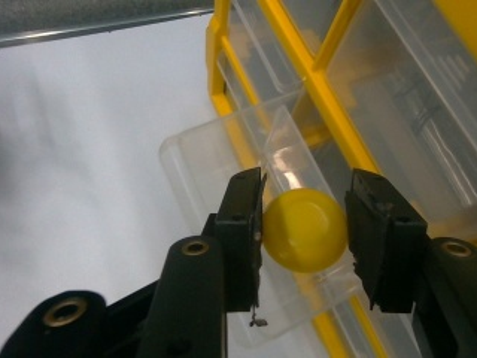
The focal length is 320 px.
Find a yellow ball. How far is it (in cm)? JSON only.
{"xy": [303, 215], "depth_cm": 8.6}
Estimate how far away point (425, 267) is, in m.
0.071
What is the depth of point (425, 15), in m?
0.121
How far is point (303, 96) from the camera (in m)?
0.210
